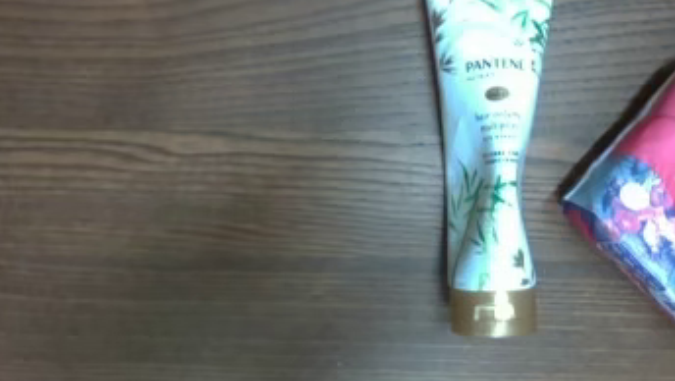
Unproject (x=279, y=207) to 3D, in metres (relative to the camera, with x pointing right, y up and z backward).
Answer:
(-0.033, -0.010, -0.379)

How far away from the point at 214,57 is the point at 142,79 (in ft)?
0.140

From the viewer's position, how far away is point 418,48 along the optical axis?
374mm

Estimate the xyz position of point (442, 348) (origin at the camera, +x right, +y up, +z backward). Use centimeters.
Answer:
(6.4, -9.6, -37.7)

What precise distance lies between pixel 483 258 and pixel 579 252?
0.267 ft

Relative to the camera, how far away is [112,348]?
1.259 feet

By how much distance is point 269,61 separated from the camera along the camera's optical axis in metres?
0.377

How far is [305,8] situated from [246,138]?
81mm

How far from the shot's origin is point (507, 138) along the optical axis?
1.101 feet

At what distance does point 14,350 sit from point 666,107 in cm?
39.4

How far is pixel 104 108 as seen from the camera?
15.01 inches

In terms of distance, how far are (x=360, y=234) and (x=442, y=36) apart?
4.76 inches

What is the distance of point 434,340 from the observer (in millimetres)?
377

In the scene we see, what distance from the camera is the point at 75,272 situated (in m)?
0.384

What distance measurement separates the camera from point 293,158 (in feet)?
1.240

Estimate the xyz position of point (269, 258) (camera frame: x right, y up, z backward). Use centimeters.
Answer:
(-3.9, -4.0, -37.9)

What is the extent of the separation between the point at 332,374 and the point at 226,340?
0.217 feet

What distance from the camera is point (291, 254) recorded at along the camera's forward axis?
0.379m
